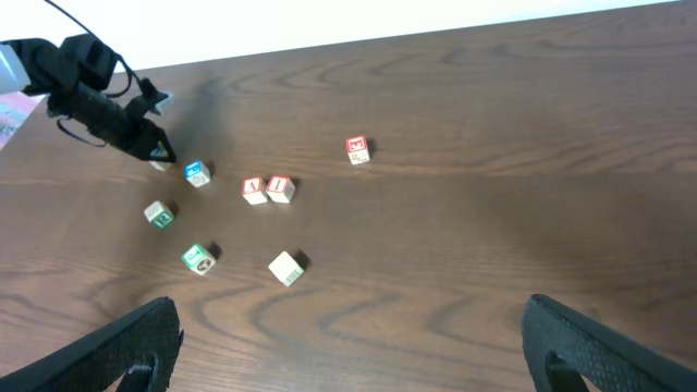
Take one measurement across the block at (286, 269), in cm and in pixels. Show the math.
Physical size ≈ 3.8 cm
Edges: (275, 258), (295, 278)
Size in pixels = √((295 − 275)² + (278 − 258)²) = 28 px
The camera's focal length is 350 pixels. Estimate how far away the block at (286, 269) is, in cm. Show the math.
Depth = focal length × physical size / size in pixels = 350 × 3.8 / 28 = 47.5 cm
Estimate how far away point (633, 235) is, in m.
0.413
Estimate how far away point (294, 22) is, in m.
0.751
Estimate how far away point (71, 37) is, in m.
0.529
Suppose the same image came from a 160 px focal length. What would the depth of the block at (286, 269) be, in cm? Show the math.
Depth = focal length × physical size / size in pixels = 160 × 3.8 / 28 = 21.7 cm
